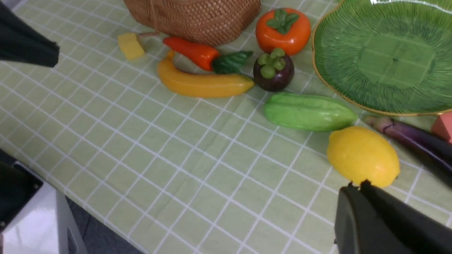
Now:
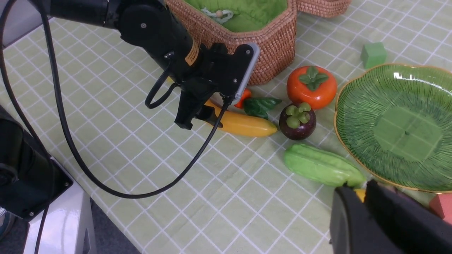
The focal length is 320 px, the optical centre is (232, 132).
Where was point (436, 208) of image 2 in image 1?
[439, 132]
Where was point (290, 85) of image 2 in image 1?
[259, 33]
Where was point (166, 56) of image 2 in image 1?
moved
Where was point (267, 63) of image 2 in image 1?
[230, 16]
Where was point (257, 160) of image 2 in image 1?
[237, 121]
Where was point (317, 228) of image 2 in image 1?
[312, 178]
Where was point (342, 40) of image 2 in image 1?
out of view
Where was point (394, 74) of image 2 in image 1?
[371, 0]
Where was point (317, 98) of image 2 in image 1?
[291, 41]
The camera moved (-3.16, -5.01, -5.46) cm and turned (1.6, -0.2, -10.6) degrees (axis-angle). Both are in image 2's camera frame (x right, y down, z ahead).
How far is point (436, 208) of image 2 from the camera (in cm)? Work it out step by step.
Same point in image 1: (439, 132)
Lens distortion: small
With the camera's turn undone = (439, 132) rotated by (-1.6, 0.2, 10.6) degrees = (437, 179)
Parallax in y = 179 - 208 = -29 px
Pixels from centre = 179 - 132 = 47 px
Depth = (focal length * move down - pixels from centre * move ahead) / parallax = (320 * (-5.01) - 47 * (-5.46)) / (-29) = (-1603.2 - (-256.62)) / (-29) = -1346.58 / (-29) = 46.4 cm
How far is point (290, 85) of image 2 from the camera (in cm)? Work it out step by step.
Same point in image 1: (259, 33)
Lens distortion: small
With the camera's turn undone = (259, 33) rotated by (-1.6, 0.2, 10.6) degrees = (277, 49)
Parallax in y = 49 - 85 = -36 px
Pixels from centre = 49 - 132 = -83 px
Depth = (focal length * move down - pixels from centre * move ahead) / parallax = (320 * (-5.01) - (-83) * (-5.46)) / (-36) = (-1603.2 - 453.18) / (-36) = -2056.38 / (-36) = 57.1 cm
